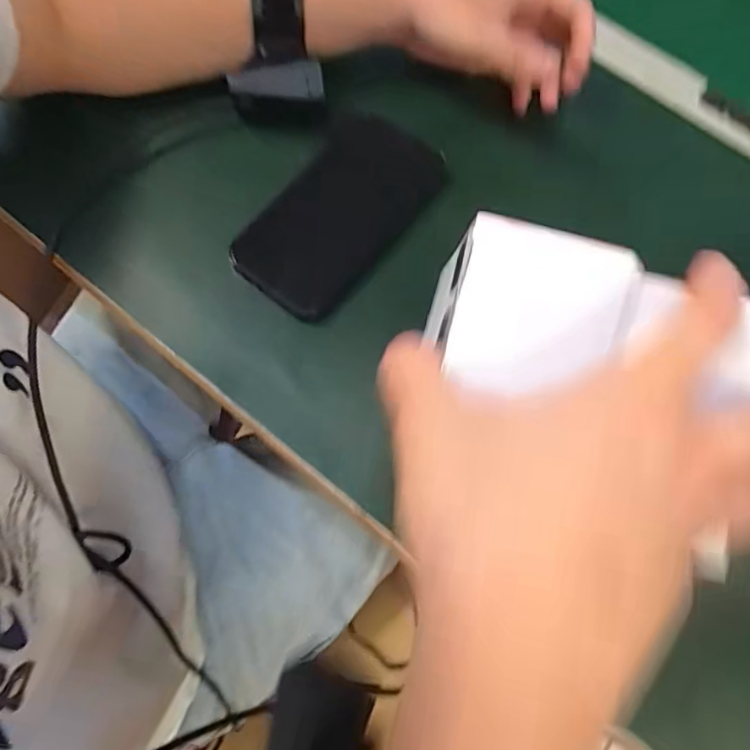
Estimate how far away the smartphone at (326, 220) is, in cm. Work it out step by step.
Opposite edges: (410, 133), (265, 296)
Actual size parallel to the image plane ≈ 15.6 cm
Size in the image = √((410 - 265)² + (296 - 133)²) = 218 px
Focal length ≈ 570 px
Depth = focal length × actual size / size in the image = 570 × 15.6 / 218 = 40.8 cm
